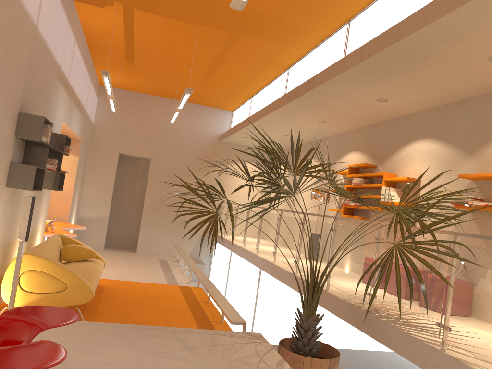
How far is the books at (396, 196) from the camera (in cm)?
621.9
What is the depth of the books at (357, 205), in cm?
717.9
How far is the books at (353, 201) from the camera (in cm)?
746.1
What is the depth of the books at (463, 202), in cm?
488.8
